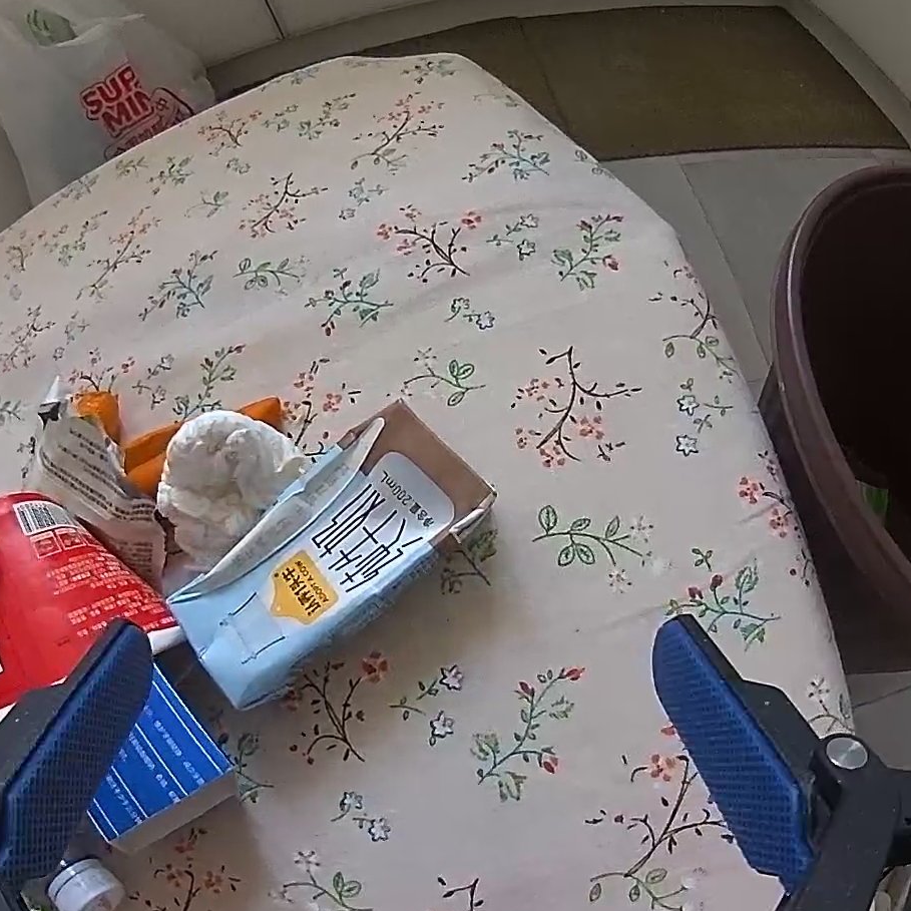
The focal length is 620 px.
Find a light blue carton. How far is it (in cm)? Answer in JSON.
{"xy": [386, 498], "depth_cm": 21.4}
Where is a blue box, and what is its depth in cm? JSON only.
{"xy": [168, 774], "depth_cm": 17.8}
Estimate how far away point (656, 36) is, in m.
0.718
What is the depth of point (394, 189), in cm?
32.5
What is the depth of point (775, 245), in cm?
54.3
